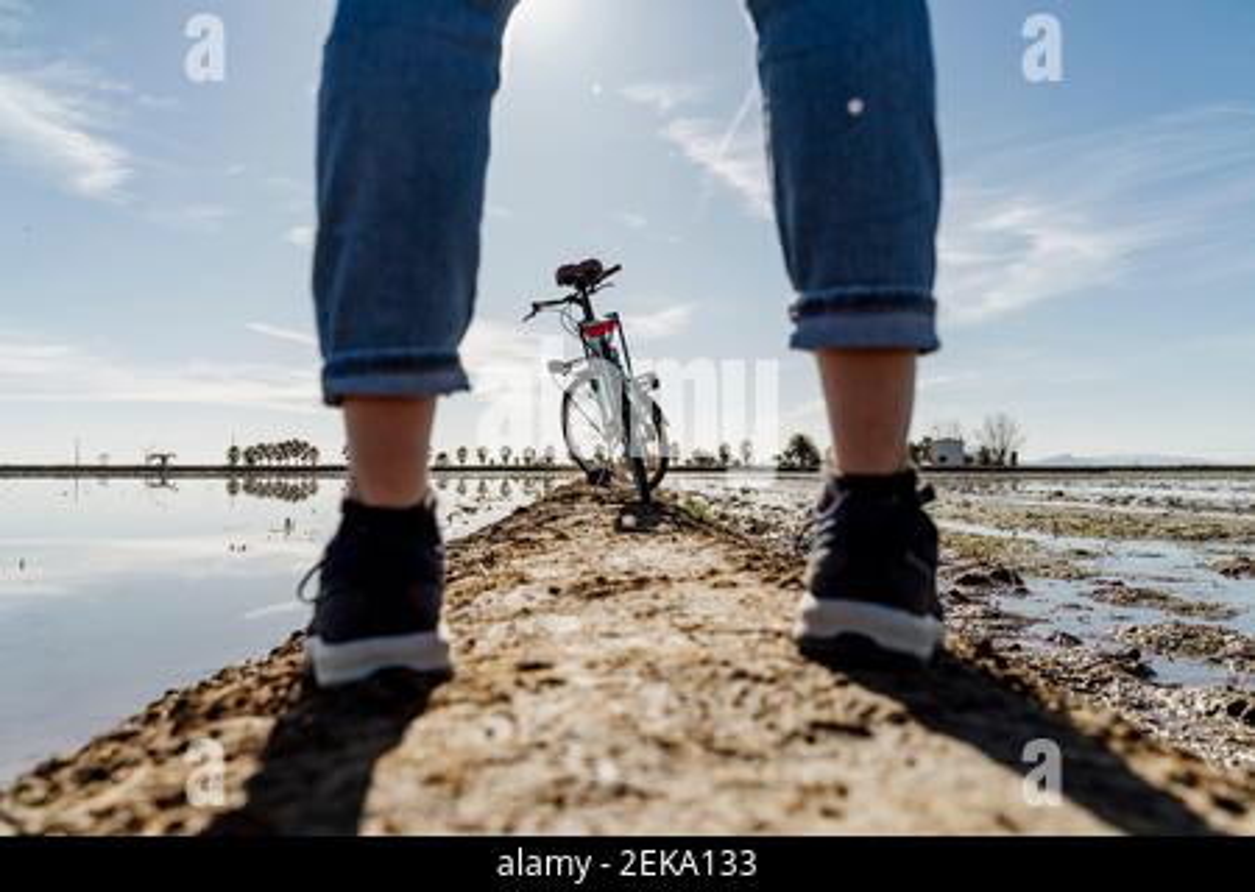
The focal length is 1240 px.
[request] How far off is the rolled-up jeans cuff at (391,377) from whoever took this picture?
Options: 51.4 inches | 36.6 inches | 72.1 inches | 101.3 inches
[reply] 36.6 inches
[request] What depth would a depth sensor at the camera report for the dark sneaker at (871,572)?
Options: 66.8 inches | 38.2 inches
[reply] 38.2 inches
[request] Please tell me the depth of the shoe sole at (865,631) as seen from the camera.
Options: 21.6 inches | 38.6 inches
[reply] 38.6 inches
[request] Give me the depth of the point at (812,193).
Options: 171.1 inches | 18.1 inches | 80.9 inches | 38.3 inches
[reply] 38.3 inches
